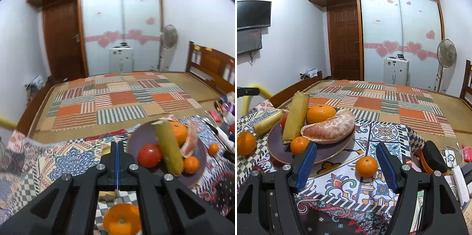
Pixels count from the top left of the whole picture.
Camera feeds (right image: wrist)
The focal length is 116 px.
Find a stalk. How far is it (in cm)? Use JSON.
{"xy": [268, 122], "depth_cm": 26.8}
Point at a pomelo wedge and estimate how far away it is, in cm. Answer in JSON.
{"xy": [330, 129], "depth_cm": 20.3}
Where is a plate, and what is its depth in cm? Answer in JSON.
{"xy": [330, 153], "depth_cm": 17.9}
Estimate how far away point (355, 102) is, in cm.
82.0
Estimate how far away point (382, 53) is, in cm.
171.3
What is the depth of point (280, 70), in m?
1.413
